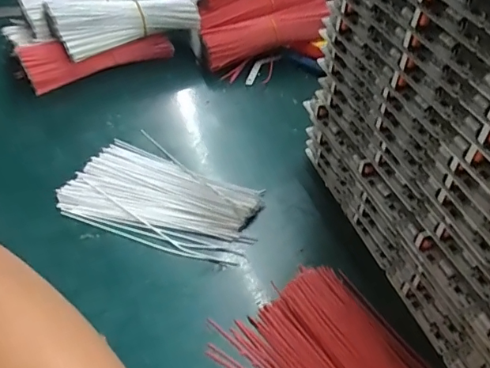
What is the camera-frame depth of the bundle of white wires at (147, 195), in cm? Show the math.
Opposite edges: (75, 175), (256, 240)
Physical size across the line of sight ≈ 16.1 cm
Size in the image = sqrt((256 - 75)^2 + (240 - 175)^2) = 192 px
Focal length ≈ 490 px
Depth = focal length * physical size / size in the image = 490 * 16.1 / 192 = 41.1 cm
